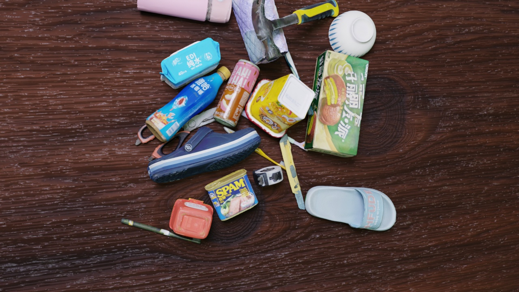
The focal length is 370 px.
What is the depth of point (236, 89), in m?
0.815
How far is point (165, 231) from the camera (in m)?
0.841
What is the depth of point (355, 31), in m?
0.877
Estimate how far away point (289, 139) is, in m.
0.886
